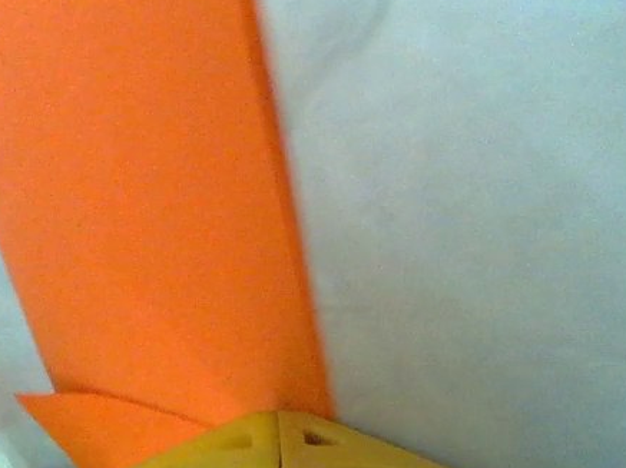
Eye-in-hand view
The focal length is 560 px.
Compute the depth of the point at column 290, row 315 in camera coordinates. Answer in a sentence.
The point at column 290, row 315 appears at a camera distance of 8.1 cm.

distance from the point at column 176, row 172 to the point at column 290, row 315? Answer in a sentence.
The estimated distance from the point at column 290, row 315 to the point at column 176, row 172 is 2.8 cm.

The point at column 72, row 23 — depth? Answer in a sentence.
By my estimate, the point at column 72, row 23 is 8.9 cm from the camera.

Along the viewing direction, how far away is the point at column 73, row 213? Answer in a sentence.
The z-distance from the camera to the point at column 73, row 213 is 11.0 cm.

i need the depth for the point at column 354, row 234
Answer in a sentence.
In this image, the depth of the point at column 354, row 234 is roughly 7.0 cm.

